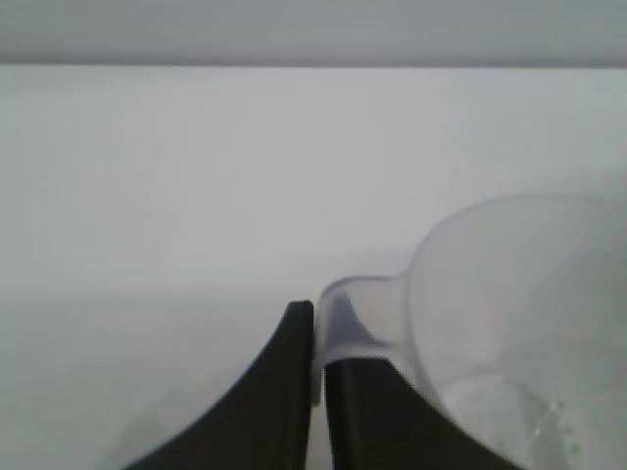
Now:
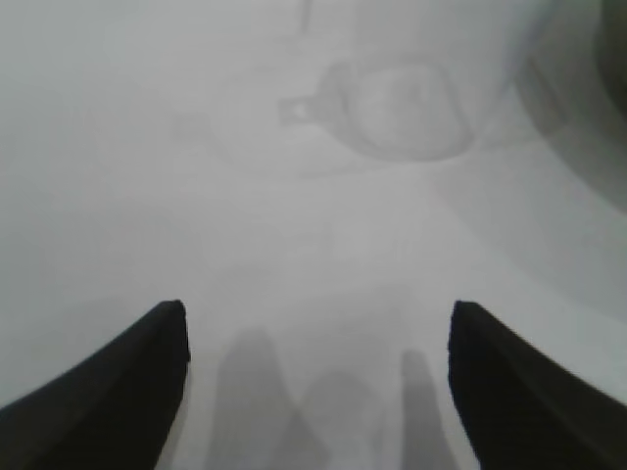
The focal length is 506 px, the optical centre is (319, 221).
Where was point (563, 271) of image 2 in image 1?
out of view
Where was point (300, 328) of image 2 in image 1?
out of view
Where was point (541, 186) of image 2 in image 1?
out of view
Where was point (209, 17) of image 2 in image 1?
[253, 294]
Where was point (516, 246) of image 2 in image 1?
out of view
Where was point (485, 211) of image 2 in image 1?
out of view
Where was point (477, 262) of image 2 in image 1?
out of view
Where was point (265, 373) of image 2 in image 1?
out of view
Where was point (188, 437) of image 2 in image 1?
out of view
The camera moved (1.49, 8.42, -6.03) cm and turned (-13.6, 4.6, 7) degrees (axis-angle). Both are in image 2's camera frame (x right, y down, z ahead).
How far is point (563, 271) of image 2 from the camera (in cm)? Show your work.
Same point in image 1: out of view, so can't triangulate
Depth by eye ≈ 17.5 cm
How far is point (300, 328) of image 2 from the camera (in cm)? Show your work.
Same point in image 1: out of view, so can't triangulate
Depth by eye ≈ 15.7 cm
